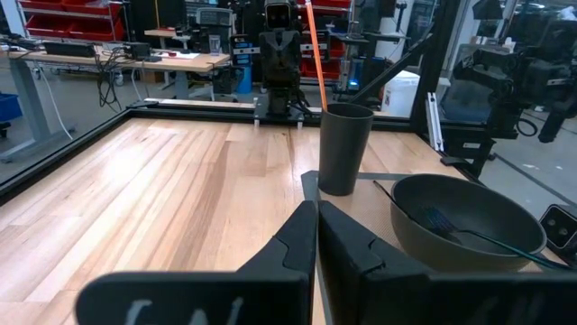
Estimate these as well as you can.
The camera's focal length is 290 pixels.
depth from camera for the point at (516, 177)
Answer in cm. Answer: 261.5
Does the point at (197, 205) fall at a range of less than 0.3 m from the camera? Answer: no
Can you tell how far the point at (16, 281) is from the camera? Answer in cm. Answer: 27.5
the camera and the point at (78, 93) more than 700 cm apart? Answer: no
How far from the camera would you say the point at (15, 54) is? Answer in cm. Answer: 172.9
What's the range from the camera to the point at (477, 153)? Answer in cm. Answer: 79.2
